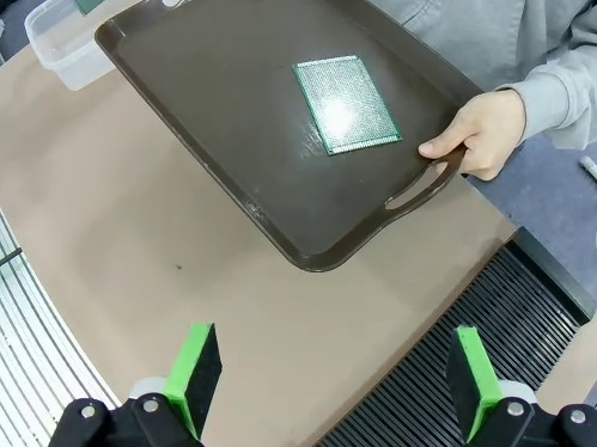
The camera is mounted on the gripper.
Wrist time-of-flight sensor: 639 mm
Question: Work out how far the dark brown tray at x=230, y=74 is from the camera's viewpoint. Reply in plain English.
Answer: 48.2cm.

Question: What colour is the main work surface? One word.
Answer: Tan

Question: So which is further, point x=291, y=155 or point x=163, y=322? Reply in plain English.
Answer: Point x=163, y=322 is the more distant one.

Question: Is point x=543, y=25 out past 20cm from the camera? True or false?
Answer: true

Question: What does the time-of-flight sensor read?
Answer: It reads 639 mm.

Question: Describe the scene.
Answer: A person in a light grey top holds a dark brown tray by its handle, with a green perforated circuit board on it. Below is a tan surface with a black slotted rack on the right and a pale slatted one on the left. Two gripper fingers with bright green edges reach in from the bottom, and a clear plastic container sits at the top left.

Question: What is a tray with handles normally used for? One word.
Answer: Carrying

